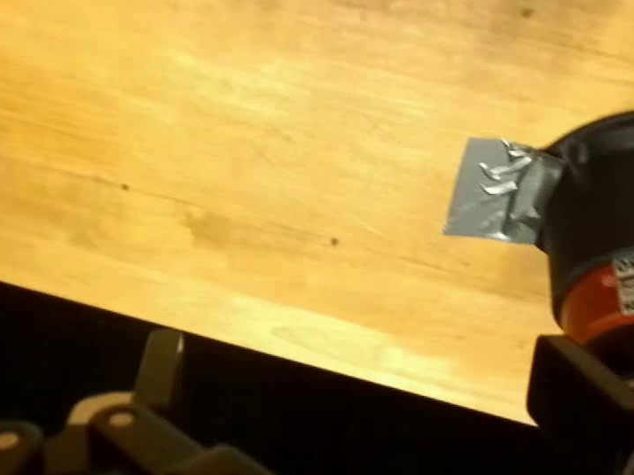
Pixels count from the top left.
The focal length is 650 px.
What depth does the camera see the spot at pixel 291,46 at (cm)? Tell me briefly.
The depth of the spot at pixel 291,46 is 31.0 centimetres.
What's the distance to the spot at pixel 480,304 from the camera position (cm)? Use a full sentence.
In camera coordinates, the spot at pixel 480,304 has a depth of 42.3 centimetres.
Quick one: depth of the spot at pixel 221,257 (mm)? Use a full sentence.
Relative to the camera, the spot at pixel 221,257 sits at a depth of 434 millimetres.
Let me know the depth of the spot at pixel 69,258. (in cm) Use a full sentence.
The spot at pixel 69,258 appears at a camera distance of 46.5 centimetres.
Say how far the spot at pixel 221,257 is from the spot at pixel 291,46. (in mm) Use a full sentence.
As the crow flies, the spot at pixel 221,257 to the spot at pixel 291,46 is 169 millimetres.
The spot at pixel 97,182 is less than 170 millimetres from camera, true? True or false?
False
